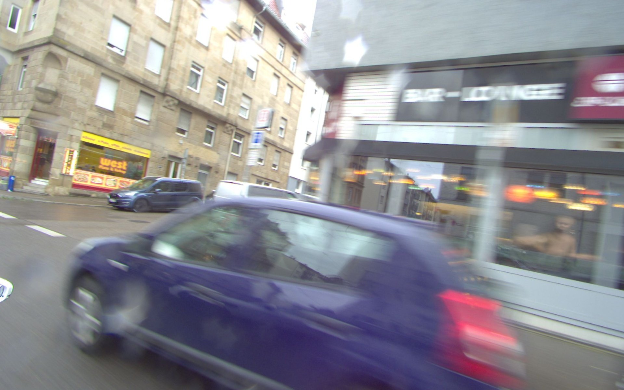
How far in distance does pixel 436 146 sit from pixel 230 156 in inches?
879

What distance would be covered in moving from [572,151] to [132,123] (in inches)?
825

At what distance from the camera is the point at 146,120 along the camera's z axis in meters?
20.0

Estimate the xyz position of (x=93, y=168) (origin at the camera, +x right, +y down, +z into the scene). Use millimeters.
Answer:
(-13196, -2036, 19241)

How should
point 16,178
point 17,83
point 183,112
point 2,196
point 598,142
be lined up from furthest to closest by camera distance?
point 183,112 > point 17,83 > point 16,178 > point 2,196 > point 598,142

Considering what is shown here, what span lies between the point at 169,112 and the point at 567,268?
22018 mm

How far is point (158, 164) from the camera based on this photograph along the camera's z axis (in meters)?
20.9

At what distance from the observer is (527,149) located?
528cm

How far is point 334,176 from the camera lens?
23.9 ft

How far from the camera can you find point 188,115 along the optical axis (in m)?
22.6

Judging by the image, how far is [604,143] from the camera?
196 inches

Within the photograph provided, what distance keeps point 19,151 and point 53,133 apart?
5.51 ft

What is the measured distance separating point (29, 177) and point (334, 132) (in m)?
17.4

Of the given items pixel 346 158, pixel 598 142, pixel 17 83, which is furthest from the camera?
pixel 17 83

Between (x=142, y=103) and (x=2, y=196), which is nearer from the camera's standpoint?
(x=2, y=196)

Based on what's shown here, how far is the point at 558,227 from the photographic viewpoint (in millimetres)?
7585

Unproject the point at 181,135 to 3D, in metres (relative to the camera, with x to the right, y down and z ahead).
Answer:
(-9.21, -4.59, 22.30)

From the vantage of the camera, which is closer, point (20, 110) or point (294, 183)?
point (20, 110)

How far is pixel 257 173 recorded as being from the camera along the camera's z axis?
29274mm

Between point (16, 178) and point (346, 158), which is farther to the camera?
point (16, 178)

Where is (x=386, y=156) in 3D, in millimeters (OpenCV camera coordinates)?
(1458, -897, 6389)

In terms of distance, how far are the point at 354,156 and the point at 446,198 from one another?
22.9 metres

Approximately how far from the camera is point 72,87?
1637 cm
